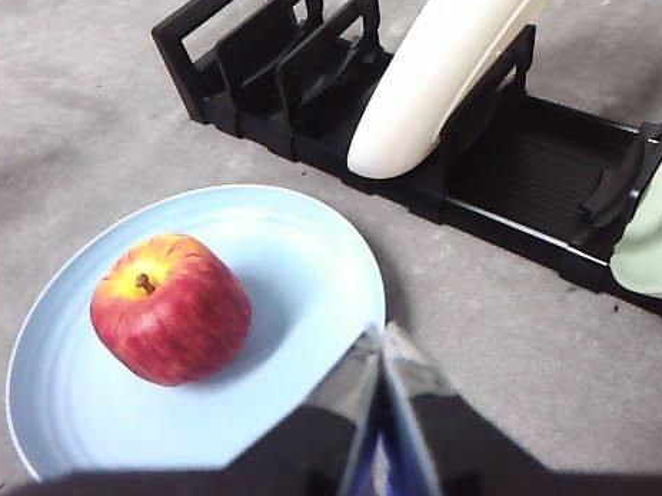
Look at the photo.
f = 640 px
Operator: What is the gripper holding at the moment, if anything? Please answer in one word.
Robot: Nothing
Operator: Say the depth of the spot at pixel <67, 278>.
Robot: Roughly 15.4 inches.
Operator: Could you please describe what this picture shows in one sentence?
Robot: A red and yellow apple sits on a light blue plate on a grey surface, with a black rack holding a white item and a pale green item behind it, and the gripper's tips in the foreground.
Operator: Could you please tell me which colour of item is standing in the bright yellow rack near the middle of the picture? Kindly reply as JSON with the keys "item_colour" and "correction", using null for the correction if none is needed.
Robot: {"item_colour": "white", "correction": "The rack is black, not bright yellow."}
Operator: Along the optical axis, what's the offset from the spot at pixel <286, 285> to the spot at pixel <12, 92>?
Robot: I'd say 6.9 inches.
